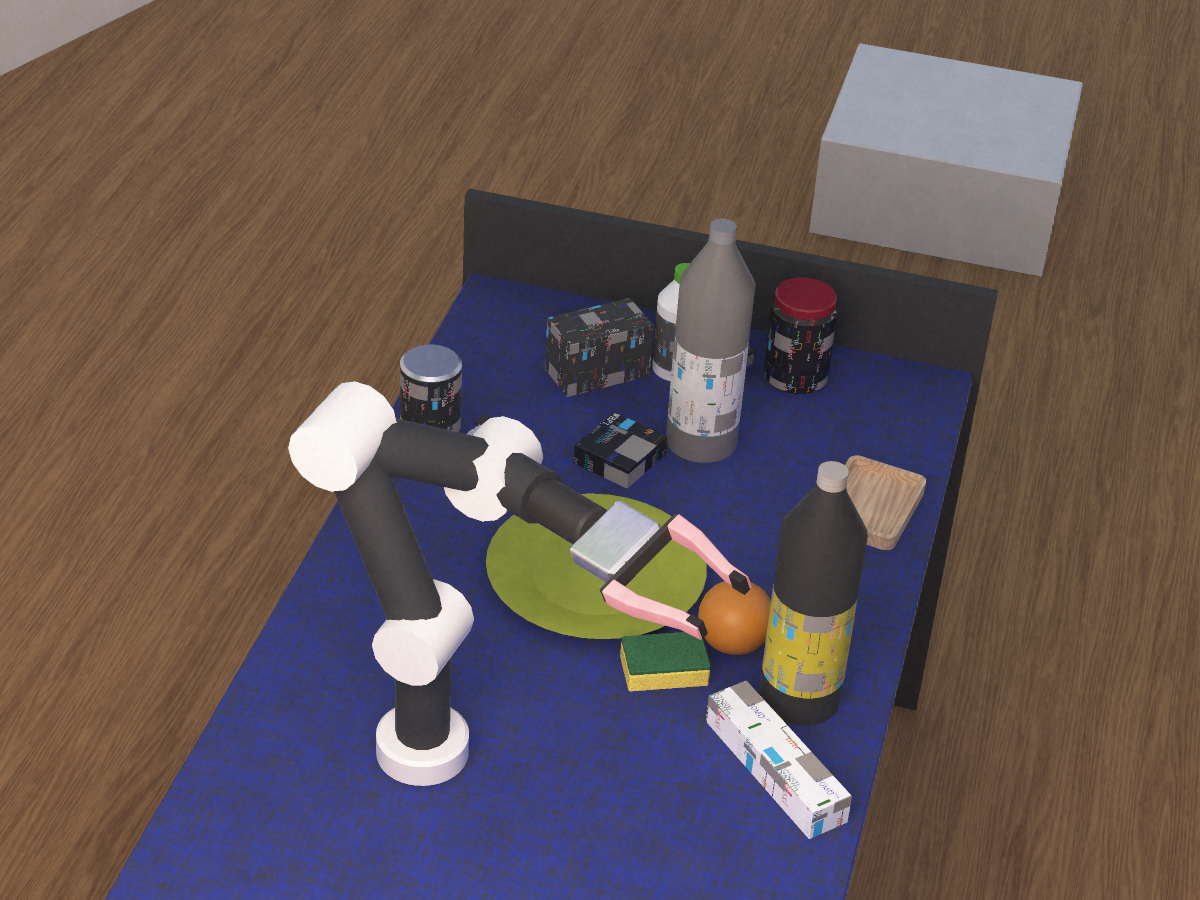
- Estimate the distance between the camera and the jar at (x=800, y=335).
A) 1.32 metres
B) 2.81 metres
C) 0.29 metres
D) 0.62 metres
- B
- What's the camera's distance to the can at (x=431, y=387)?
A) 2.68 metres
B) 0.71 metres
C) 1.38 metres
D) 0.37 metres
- A
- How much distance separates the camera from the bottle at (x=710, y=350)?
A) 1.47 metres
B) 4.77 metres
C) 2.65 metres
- C
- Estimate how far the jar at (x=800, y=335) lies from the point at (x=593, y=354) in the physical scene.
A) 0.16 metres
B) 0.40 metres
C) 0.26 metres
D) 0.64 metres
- C
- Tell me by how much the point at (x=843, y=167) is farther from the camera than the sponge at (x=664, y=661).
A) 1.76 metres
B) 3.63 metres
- A
